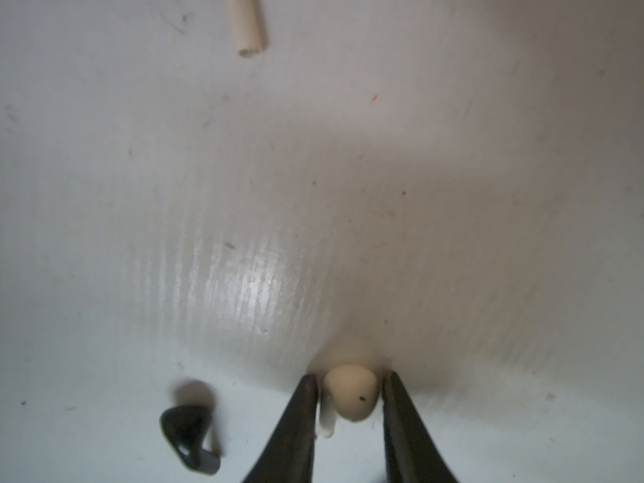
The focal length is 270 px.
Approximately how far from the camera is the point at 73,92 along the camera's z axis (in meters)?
0.072

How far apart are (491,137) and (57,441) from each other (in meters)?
0.178

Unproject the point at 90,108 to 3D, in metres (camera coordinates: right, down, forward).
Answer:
(-0.057, -0.031, 0.073)

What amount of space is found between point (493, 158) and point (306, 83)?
0.052 meters

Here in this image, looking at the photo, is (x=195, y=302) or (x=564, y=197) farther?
(x=195, y=302)

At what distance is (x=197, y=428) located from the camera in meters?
0.098

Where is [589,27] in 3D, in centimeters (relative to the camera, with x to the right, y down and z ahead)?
(6.4, -4.8, 5.7)

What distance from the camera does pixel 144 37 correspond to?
0.067 meters

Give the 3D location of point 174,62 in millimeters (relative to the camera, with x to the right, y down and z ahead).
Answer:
(-35, -40, 68)

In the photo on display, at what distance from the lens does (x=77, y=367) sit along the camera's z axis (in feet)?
0.334

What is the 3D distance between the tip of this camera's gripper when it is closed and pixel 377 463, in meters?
0.040

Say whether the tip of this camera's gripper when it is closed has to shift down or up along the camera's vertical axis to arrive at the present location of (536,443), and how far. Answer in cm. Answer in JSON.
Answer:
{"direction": "down", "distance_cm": 2.5}

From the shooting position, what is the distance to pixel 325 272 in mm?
84

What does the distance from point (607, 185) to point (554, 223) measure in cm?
1.6

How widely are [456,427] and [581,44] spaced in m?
0.118

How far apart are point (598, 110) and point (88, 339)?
0.162 meters

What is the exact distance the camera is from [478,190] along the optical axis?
7.1 cm

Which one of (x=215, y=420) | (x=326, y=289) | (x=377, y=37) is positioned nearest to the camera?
(x=377, y=37)

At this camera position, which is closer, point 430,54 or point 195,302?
point 430,54

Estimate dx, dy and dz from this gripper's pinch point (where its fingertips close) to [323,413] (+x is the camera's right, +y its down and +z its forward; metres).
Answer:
(-0.008, 0.009, 0.003)

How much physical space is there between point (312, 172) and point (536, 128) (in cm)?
6.0

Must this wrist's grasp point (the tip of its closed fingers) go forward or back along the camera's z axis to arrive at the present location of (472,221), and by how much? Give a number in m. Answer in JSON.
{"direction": "back", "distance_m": 0.021}

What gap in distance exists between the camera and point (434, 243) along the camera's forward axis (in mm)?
78

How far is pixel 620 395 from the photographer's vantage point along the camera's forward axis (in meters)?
0.087

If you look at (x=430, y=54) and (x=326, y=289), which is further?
(x=326, y=289)

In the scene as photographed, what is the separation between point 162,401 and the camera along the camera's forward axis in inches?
4.13

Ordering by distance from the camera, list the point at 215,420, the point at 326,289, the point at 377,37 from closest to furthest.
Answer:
the point at 377,37
the point at 326,289
the point at 215,420
